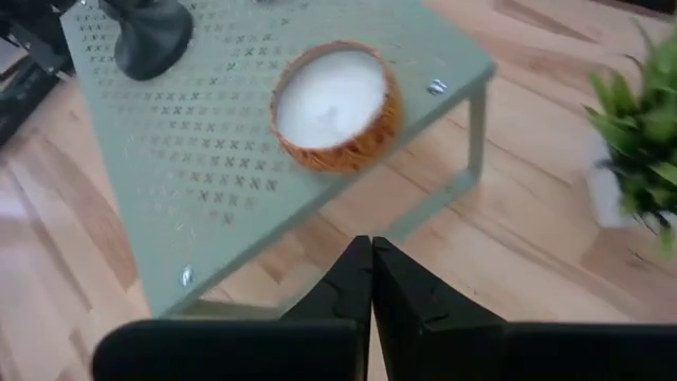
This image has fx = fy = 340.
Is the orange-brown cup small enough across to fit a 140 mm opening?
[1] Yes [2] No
1
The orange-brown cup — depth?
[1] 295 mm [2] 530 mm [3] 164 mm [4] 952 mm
3
